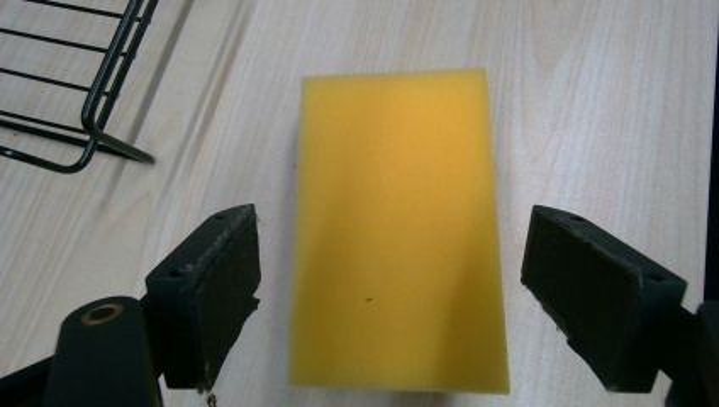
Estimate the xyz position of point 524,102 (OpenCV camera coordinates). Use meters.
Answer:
(0.075, -0.046, 0.166)

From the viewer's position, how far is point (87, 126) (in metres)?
0.136

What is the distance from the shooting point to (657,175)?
0.153m

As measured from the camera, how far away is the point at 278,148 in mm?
172

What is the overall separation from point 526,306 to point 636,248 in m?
0.051

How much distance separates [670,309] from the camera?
0.064 meters

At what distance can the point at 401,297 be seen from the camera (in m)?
0.118

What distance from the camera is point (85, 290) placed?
0.165m

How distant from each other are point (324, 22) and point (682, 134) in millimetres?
170

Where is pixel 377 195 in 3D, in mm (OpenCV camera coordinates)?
(6, -3, 126)

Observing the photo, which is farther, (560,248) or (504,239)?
(504,239)

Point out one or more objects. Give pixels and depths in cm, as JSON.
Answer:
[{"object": "table", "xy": [594, 102], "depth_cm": 16.3}, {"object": "yellow sponge", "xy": [395, 229], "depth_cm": 12.3}]

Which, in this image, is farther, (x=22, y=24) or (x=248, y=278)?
(x=22, y=24)

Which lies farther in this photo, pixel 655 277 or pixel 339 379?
pixel 339 379

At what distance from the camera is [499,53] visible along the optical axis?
0.568 ft

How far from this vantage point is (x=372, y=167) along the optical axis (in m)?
0.129

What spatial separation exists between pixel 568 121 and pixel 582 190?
0.032 m
